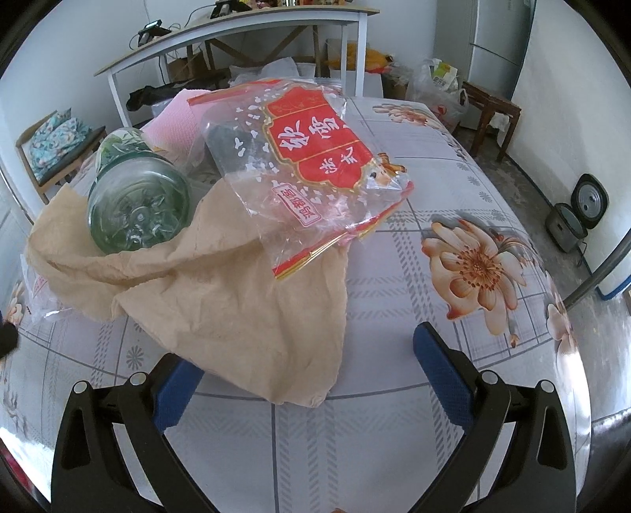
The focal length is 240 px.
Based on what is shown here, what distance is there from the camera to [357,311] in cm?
13.2

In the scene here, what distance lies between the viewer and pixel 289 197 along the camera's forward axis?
12.6 centimetres

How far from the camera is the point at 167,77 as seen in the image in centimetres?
111.4

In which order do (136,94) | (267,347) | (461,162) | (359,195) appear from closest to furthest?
1. (267,347)
2. (359,195)
3. (461,162)
4. (136,94)

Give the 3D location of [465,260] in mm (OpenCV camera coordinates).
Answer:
(108, -1, 148)

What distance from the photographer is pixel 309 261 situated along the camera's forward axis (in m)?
0.135

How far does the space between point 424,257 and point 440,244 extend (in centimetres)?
2.0

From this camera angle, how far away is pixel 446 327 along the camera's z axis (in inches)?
4.78

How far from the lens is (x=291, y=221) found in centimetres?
12.2

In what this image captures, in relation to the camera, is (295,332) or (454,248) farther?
(454,248)

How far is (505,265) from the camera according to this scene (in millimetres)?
141

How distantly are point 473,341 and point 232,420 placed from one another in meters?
0.138

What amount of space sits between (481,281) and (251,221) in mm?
151

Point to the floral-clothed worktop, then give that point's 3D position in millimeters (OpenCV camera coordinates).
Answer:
[454,177], at (144, -86, 207)

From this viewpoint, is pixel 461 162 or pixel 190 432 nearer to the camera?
pixel 190 432

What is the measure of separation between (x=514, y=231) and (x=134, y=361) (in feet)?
1.017

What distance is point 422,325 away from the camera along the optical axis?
0.331ft

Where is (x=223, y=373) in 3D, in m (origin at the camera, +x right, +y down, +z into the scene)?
(-0.040, 0.051, 0.097)
